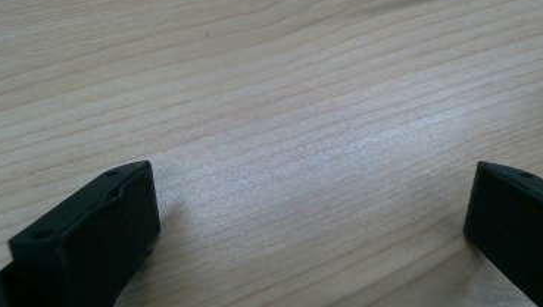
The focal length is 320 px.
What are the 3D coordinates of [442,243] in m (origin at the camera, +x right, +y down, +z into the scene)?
(0.052, 0.027, 0.096)

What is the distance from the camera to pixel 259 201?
10.3 cm

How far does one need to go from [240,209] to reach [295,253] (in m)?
0.02

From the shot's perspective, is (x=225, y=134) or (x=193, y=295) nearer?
(x=193, y=295)

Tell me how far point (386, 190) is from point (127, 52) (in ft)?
0.37

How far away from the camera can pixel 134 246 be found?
7.6 centimetres

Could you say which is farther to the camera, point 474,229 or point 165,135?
point 165,135

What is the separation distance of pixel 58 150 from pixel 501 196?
0.439 ft

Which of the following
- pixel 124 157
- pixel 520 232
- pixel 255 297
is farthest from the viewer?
pixel 124 157

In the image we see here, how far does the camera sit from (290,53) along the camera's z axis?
129 mm

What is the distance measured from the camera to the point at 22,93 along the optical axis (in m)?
0.12

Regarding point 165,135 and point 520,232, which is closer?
point 520,232

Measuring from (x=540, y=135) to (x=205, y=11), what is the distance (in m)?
0.14

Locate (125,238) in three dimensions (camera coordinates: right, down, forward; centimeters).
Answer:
(-3.3, 1.9, 7.3)

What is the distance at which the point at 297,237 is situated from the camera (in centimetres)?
9.7

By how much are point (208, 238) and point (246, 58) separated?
72 millimetres

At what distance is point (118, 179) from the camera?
74mm

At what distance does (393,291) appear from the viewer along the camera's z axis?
90 millimetres

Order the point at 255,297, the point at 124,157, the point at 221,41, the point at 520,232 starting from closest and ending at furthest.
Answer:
the point at 520,232 < the point at 255,297 < the point at 124,157 < the point at 221,41

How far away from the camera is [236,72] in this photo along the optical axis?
0.412 feet

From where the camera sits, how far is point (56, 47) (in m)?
0.13

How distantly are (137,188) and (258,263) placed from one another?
0.04m

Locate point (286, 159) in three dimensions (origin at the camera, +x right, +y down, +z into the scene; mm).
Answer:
(5, 2, 109)
